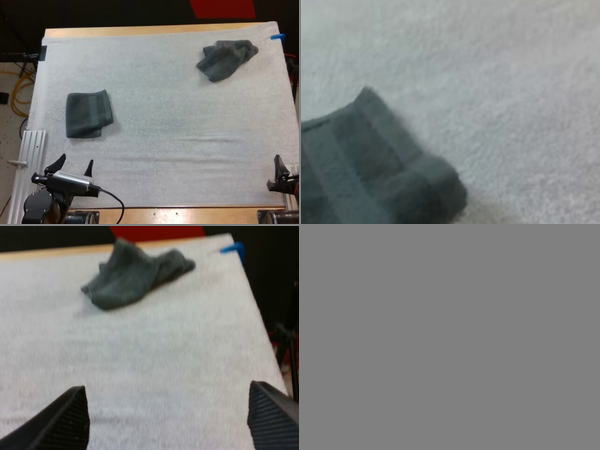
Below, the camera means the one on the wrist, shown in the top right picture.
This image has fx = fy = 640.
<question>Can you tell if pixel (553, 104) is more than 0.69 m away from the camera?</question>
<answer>nope</answer>
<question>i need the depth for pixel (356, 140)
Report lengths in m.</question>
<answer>0.434 m</answer>
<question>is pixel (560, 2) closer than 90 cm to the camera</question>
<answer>yep</answer>
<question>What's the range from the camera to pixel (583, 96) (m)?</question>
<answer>0.449 m</answer>
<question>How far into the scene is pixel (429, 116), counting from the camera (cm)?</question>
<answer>45.3 cm</answer>
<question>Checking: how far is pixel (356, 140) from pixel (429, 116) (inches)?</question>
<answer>2.2 in</answer>
